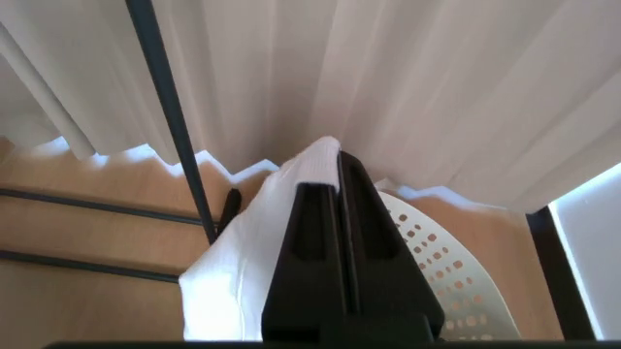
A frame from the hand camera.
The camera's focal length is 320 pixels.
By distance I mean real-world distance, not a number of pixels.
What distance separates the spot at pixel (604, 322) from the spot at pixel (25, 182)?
about 158.6 cm
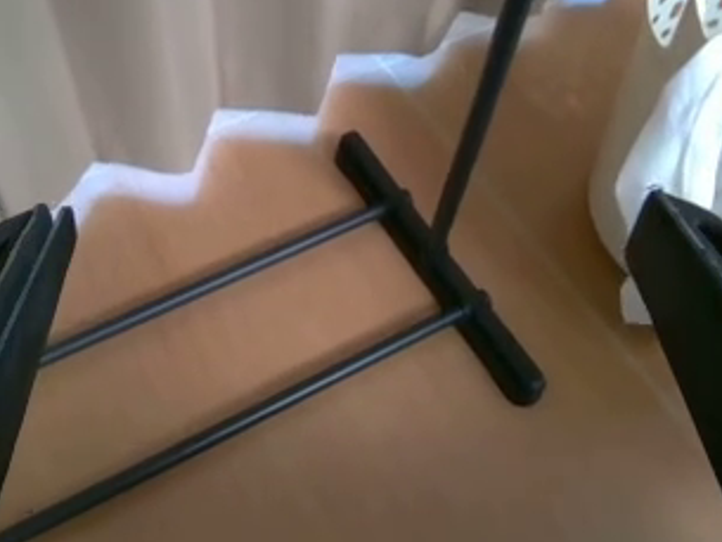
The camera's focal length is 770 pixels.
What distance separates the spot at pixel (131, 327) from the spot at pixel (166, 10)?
about 34.7 cm
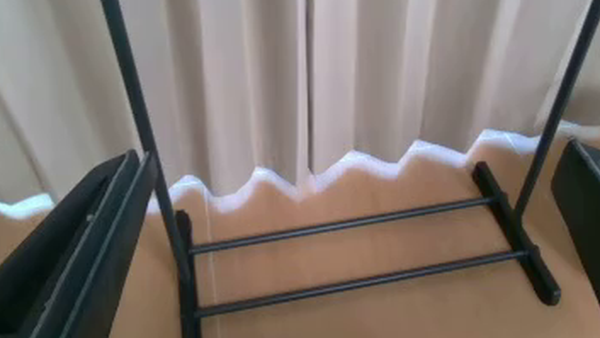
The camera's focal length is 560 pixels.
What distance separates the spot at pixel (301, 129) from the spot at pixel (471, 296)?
about 51.6 cm
